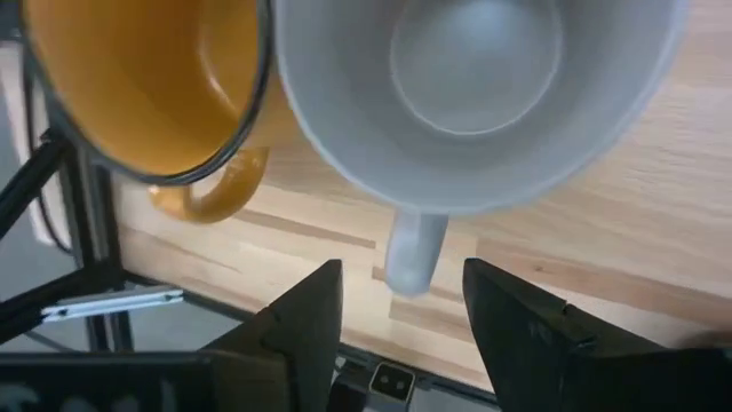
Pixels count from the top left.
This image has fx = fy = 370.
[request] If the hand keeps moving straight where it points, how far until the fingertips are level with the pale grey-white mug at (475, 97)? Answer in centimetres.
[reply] 7.7 centimetres
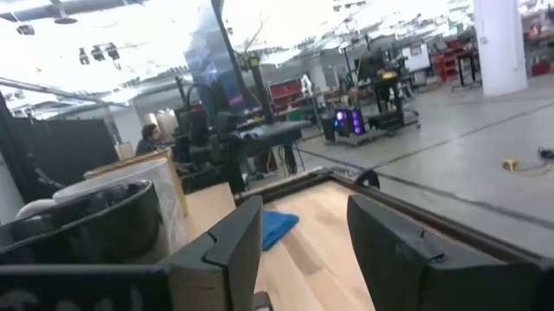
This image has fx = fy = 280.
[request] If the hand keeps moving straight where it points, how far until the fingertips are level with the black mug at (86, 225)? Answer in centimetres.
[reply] 2.3 centimetres
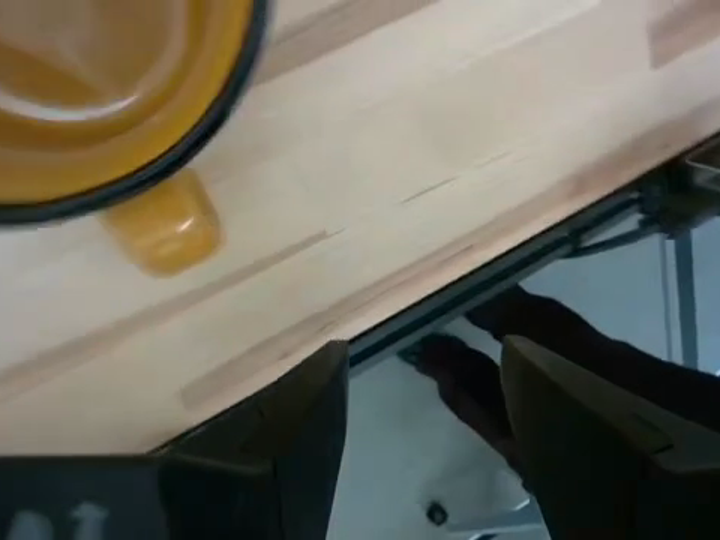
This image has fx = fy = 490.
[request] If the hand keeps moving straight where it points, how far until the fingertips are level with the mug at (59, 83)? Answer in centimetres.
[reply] 8.0 centimetres
